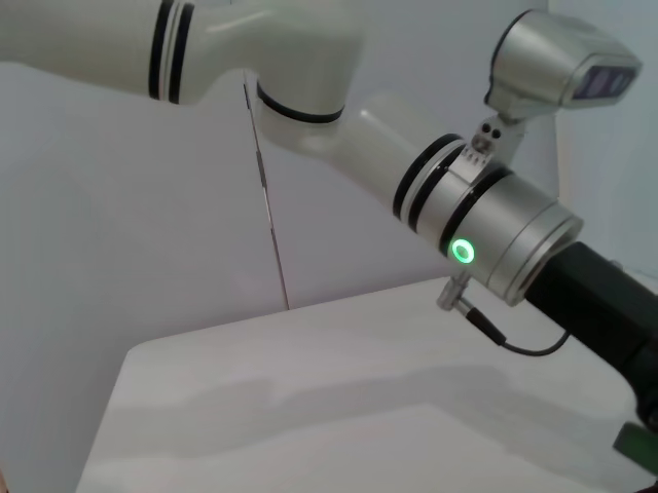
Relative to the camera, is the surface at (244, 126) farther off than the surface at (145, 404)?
yes

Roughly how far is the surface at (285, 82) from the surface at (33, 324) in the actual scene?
43.0 cm

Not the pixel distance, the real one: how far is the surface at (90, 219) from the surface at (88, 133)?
8.2 cm

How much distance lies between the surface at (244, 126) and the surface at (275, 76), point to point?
30.5 cm

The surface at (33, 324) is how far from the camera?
61.5 cm

